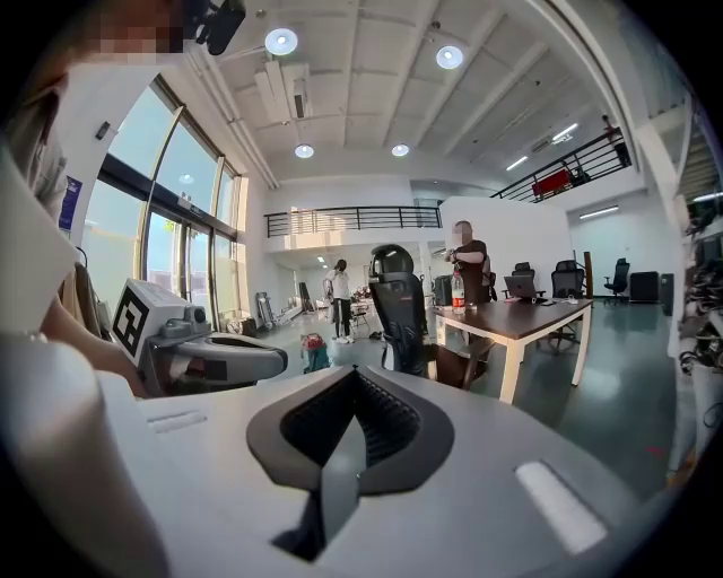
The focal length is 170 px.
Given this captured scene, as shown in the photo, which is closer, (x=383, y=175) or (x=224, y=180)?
(x=224, y=180)

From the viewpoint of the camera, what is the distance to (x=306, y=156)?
4.12 m

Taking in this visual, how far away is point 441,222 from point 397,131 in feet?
12.04

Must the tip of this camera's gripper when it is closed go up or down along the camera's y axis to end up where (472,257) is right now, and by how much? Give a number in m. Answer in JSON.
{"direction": "up", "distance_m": 0.293}

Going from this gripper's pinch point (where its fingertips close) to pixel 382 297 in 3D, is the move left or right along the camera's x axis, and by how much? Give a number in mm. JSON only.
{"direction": "right", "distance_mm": 151}

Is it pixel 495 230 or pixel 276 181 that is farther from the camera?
pixel 276 181

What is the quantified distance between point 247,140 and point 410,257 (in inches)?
191.20

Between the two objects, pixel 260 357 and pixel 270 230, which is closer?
pixel 260 357

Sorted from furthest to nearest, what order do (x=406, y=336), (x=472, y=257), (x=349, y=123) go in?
(x=349, y=123) > (x=472, y=257) > (x=406, y=336)

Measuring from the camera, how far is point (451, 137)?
4.73 meters

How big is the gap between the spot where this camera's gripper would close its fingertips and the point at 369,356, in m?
2.46

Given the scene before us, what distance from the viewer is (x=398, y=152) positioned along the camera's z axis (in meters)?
4.41

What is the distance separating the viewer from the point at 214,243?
9.463 ft

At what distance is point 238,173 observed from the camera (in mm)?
3729

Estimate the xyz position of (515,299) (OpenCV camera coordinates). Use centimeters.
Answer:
(152.3, 16.7, 130.2)

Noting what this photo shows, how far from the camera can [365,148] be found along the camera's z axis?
5.36m

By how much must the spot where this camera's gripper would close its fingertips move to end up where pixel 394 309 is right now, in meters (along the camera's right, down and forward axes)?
(0.205, 0.094, 0.788)

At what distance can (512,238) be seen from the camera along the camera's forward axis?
299.1 centimetres

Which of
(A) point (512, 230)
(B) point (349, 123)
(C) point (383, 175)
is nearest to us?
(A) point (512, 230)

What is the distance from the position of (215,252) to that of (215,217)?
29.89 inches

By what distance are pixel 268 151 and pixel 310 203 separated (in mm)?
2414

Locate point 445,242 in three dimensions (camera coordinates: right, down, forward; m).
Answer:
(3.093, -1.420, 5.560)

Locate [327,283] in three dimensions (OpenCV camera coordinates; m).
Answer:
(-0.547, 0.026, 3.014)

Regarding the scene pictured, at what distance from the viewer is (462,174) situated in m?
5.84

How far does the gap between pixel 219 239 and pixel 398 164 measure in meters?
6.21

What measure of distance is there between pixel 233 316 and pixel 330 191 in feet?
15.72

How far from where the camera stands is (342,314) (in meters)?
2.98
